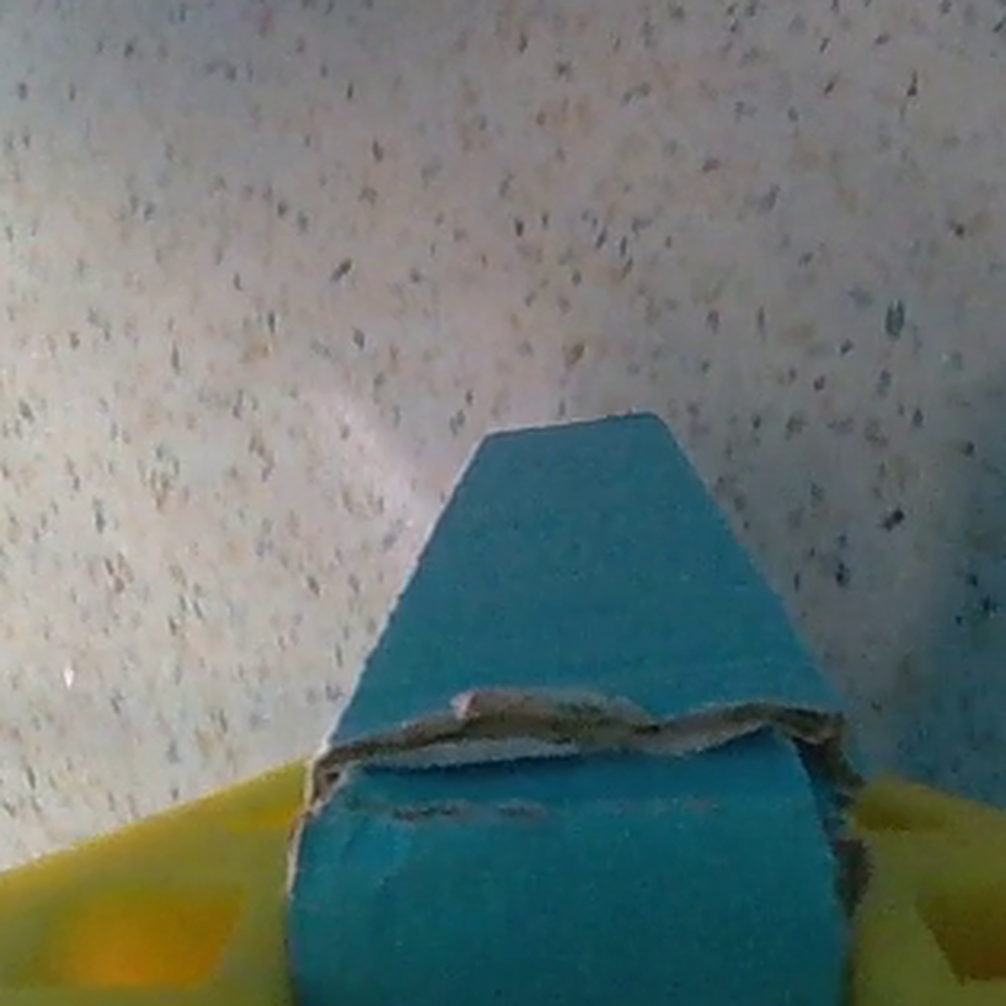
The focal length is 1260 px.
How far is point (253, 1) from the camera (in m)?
0.231
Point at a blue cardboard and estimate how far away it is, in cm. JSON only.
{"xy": [566, 863], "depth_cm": 6.1}
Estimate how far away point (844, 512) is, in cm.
18.8
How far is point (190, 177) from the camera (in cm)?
23.8
